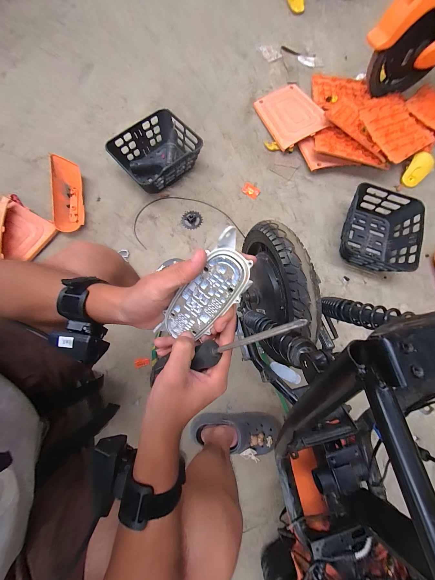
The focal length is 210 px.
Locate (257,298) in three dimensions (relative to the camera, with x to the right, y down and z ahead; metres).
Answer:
(0.114, 0.025, 0.593)

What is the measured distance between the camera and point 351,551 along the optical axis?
39.4cm

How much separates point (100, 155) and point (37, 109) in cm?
47.1

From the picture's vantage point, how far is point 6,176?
928 millimetres

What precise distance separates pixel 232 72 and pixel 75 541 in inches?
67.93

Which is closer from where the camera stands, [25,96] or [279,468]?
[279,468]

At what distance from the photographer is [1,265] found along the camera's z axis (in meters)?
0.276

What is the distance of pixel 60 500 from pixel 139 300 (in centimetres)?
35.2

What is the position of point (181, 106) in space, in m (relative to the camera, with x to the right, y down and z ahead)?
(-0.175, -0.893, 1.022)

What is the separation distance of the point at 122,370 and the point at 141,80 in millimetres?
1436

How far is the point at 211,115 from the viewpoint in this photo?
1.022 meters

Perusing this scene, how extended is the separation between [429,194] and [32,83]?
6.636 feet

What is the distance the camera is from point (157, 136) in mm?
947

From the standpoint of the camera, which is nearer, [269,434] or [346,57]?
[269,434]

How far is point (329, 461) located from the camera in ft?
1.329

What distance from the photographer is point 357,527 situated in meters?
0.394

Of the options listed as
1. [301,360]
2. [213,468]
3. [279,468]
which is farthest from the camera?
[279,468]

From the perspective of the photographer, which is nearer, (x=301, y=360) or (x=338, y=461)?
(x=301, y=360)

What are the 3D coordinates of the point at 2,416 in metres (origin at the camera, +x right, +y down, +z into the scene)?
(-0.303, 0.178, 0.296)

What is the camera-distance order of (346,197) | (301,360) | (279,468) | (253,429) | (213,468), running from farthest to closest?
1. (346,197)
2. (253,429)
3. (279,468)
4. (213,468)
5. (301,360)

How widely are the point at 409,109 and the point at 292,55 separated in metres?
0.669

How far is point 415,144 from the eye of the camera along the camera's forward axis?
918 millimetres

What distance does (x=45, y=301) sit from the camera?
0.860 ft
